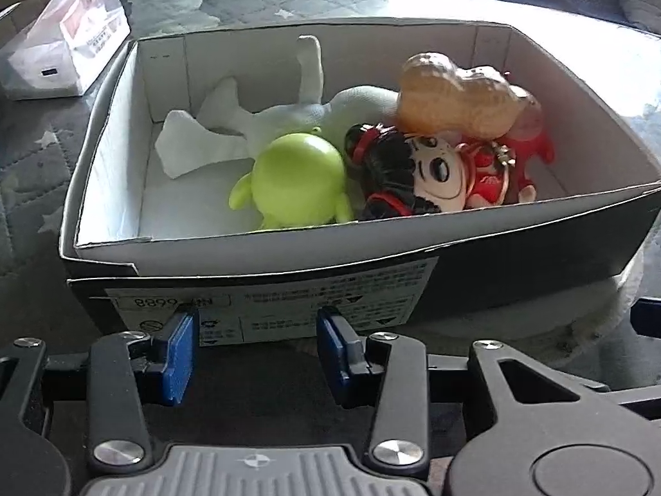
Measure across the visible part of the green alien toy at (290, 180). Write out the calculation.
True size: about 5.6 cm
Endpoints: (235, 186), (346, 175)
Size in pixels = sqrt((346 - 235)^2 + (186 - 175)^2) = 112 px
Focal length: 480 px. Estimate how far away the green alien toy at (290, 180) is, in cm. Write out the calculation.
Distance from the camera = focal length * true size / size in pixels = 480 * 5.6 / 112 = 24.0 cm
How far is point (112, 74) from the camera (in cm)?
26.3
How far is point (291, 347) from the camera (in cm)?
20.9
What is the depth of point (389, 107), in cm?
25.4
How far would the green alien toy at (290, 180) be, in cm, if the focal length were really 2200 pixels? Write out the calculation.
Distance from the camera = focal length * true size / size in pixels = 2200 * 5.6 / 112 = 110.0 cm
